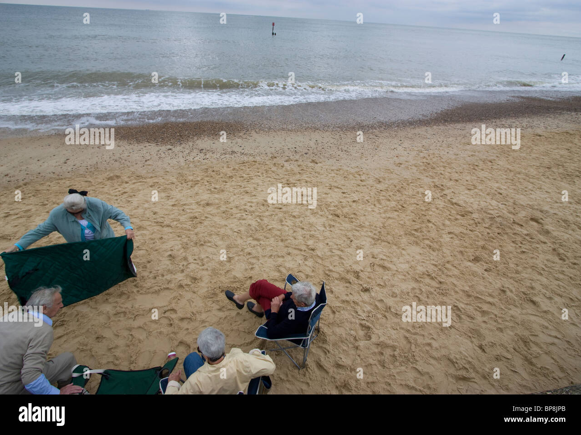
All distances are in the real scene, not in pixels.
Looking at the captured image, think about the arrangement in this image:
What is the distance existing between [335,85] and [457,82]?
38.8ft

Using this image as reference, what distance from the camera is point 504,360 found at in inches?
135

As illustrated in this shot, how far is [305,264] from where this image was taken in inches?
189

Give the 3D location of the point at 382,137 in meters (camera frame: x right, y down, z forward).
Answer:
(3.56, -3.09, 10.58)

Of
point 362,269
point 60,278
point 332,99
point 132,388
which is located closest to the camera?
point 132,388

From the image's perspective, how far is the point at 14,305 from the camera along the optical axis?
389 cm

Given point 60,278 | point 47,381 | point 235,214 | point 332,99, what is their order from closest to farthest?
point 47,381 → point 60,278 → point 235,214 → point 332,99

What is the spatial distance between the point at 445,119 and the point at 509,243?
991 centimetres

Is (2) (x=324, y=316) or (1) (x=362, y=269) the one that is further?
(1) (x=362, y=269)

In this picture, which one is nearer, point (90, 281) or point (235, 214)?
point (90, 281)

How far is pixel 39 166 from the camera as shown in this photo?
309 inches

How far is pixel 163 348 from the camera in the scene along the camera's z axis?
3491mm

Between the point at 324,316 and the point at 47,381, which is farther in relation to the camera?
the point at 324,316

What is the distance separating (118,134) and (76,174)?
126 inches

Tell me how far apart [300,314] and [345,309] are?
47.5 inches

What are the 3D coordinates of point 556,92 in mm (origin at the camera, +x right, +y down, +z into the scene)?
(20103, -9493, 20632)

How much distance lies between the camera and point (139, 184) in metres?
7.06

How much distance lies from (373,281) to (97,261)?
4146mm

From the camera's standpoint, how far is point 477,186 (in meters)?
7.14

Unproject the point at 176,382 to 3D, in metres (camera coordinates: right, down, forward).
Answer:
(-1.07, 1.55, 2.58)

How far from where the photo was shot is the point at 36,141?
9.39m

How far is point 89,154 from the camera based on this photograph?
8.56 m

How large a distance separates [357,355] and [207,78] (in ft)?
67.2
